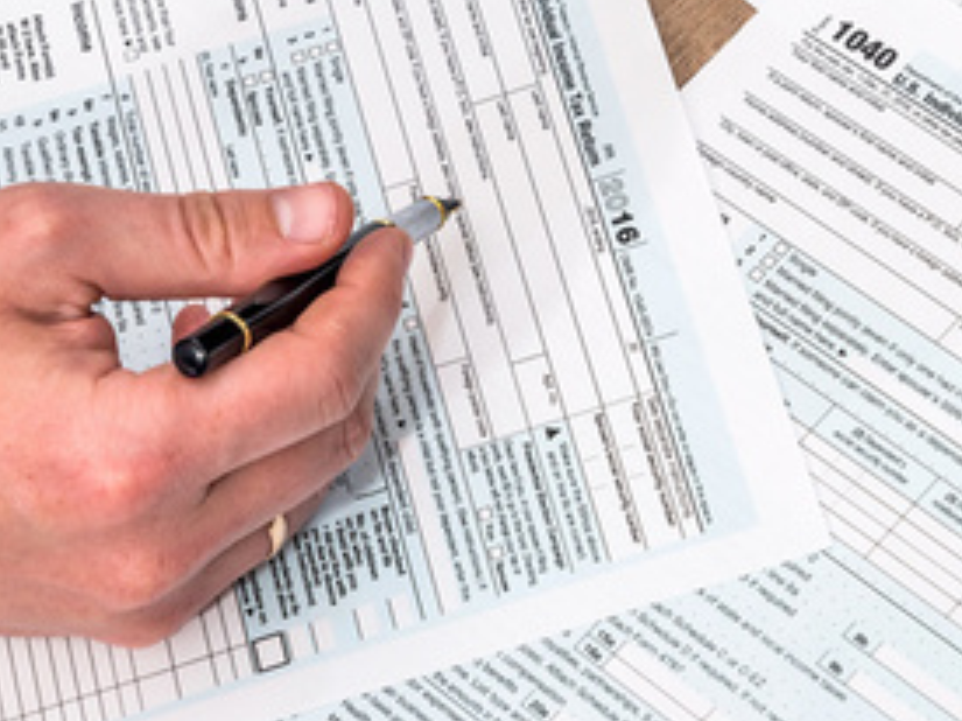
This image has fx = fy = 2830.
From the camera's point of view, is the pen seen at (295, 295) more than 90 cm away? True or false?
false
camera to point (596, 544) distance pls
around 69.0 cm
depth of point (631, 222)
around 71.3 cm
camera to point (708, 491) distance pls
around 69.2 cm
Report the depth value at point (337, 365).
around 65.0 cm
